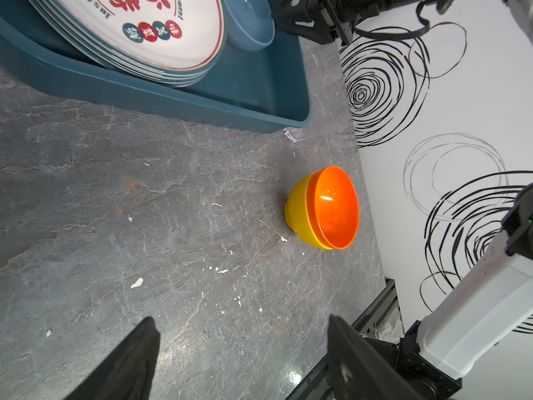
Euclidean distance to the gripper's fingertips: which is smaller, that of the top plate seen at (155,16) or that of the blue bowl seen at (244,38)? Name the object. the top plate
Compare the dark teal plastic bin seen at (251,93) and the yellow bowl seen at (296,215): which one is farther from the gripper's fingertips? the dark teal plastic bin
Which side of the image would the orange bowl seen at (332,196) move toward on its way to the top plate seen at (155,16), the left or the right? left
With respect to the picture, does the dark teal plastic bin seen at (251,93) head down or up to reach the orange bowl seen at (332,196)? down
With a forward move of 20 inches, do the fingertips end up short of where they'd be level with the orange bowl seen at (332,196)? (yes/no) no
